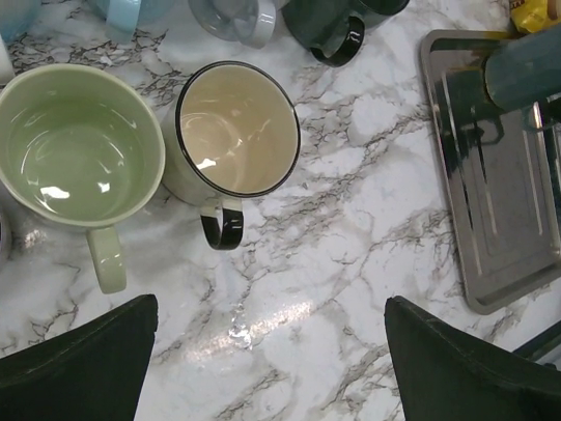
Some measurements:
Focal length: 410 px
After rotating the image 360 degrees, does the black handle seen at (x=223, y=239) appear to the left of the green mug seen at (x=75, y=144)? no
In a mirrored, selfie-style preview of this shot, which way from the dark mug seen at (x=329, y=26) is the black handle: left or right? right
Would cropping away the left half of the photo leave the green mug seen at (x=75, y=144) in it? no
